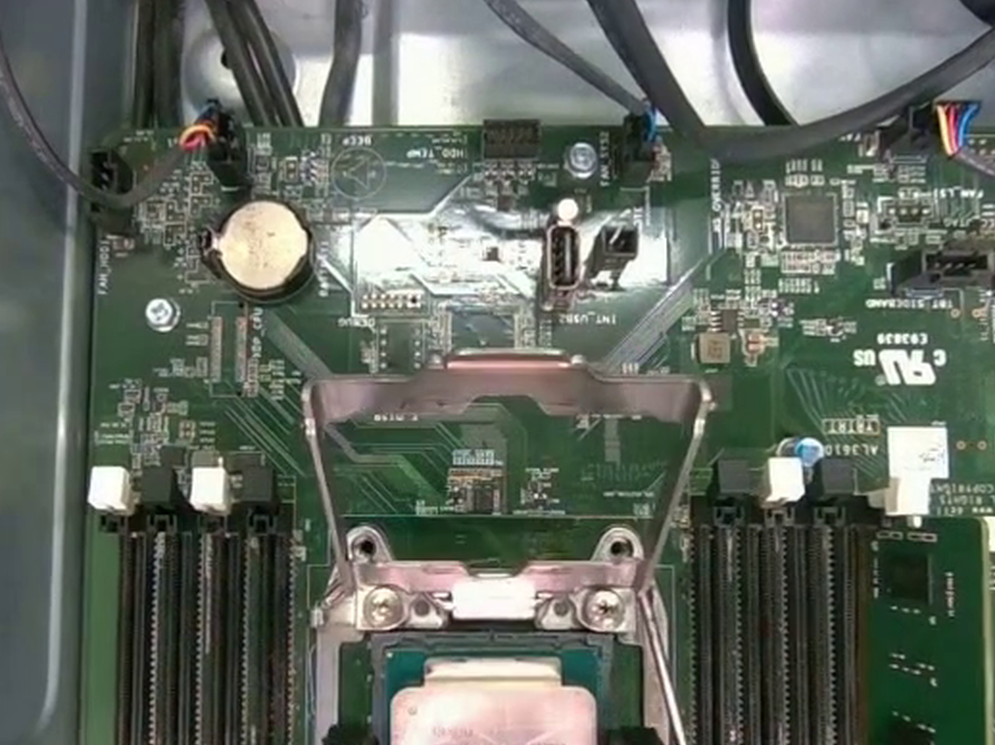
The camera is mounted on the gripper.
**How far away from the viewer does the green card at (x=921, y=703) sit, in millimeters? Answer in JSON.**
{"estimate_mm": 143}

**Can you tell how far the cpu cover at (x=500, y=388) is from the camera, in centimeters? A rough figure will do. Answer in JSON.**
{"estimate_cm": 17}

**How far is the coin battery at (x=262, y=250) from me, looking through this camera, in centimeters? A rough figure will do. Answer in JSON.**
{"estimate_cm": 17}

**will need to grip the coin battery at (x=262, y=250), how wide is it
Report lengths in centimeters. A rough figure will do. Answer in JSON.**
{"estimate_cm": 2}

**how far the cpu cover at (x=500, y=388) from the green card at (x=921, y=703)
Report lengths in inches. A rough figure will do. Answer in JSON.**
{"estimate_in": 4}

